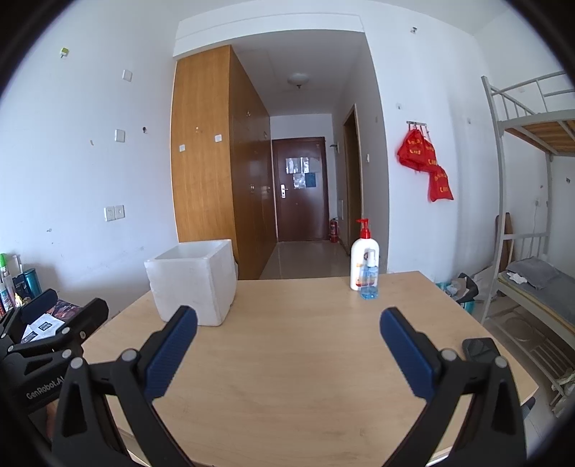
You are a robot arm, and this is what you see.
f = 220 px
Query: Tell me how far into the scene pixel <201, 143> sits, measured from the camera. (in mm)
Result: That's 1645 mm.
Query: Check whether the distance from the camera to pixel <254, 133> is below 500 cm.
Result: yep
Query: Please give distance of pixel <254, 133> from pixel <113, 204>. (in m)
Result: roughly 1.980 m
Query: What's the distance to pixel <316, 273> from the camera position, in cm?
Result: Depth: 269.8 cm.
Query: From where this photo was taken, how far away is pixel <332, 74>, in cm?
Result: I'd say 212.4 cm.
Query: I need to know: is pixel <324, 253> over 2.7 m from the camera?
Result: yep
